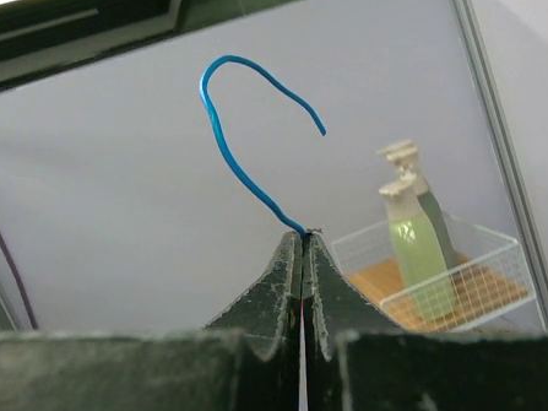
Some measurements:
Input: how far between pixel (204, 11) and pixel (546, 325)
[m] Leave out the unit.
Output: 3.464
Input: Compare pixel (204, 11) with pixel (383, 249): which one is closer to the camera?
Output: pixel (383, 249)
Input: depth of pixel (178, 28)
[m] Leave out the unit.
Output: 4.322
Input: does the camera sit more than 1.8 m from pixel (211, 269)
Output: No
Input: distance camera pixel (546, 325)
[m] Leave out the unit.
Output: 1.097
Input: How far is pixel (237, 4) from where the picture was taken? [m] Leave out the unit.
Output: 3.060
